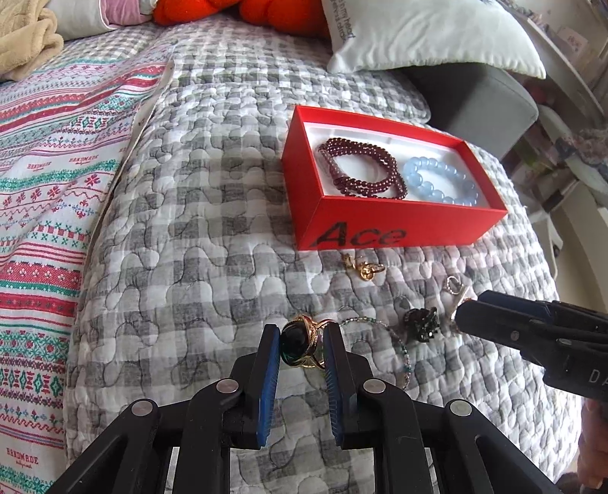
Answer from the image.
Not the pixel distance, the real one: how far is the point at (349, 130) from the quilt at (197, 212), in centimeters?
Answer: Approximately 13.6 centimeters
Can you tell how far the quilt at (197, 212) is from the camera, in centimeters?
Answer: Approximately 18.7 centimeters
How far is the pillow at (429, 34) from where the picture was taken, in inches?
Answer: Approximately 11.8 inches
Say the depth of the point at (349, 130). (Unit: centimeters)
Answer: Approximately 21.1 centimeters
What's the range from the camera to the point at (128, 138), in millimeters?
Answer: Approximately 245 millimeters
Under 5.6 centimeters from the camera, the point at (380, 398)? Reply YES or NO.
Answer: NO
